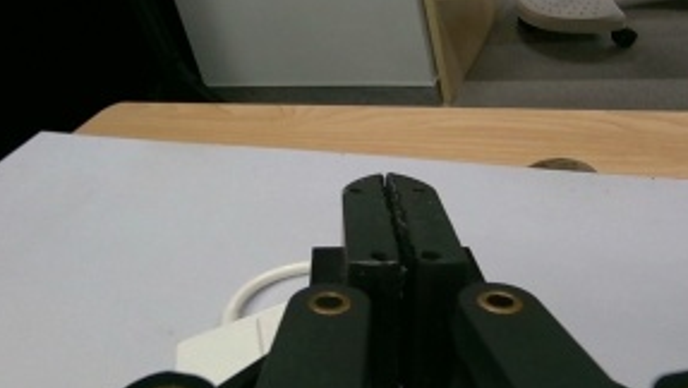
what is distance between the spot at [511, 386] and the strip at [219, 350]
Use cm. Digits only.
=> 21.0
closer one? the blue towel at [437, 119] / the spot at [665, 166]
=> not visible
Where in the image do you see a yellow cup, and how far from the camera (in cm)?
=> no yellow cup visible
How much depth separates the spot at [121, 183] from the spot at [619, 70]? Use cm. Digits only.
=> 103.4
